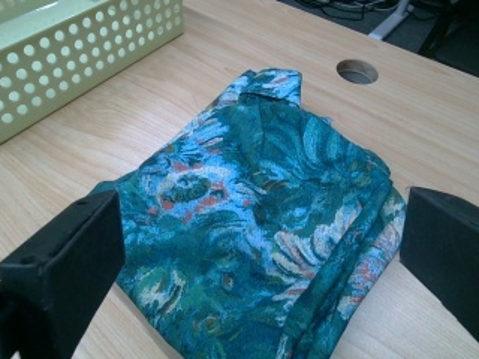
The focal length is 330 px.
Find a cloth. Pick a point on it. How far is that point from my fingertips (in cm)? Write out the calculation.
Where the fingertips would meet: pixel (257, 198), depth ≈ 11.2 cm
Cloth: pixel (264, 207), depth ≈ 24.8 cm
Ahead = object depth - fingertip depth = 24.8 - 11.2 = 13.6 cm
Right of the fingertips ≈ 1.6 cm
Down from the fingertips ≈ 1.5 cm
Straight-line distance = √(ahead² + right² + down²) = √(13.6² + 1.6² + 1.5²) = 13.8 cm
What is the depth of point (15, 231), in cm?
25.4
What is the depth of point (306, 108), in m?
0.348
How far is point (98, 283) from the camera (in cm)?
7.5
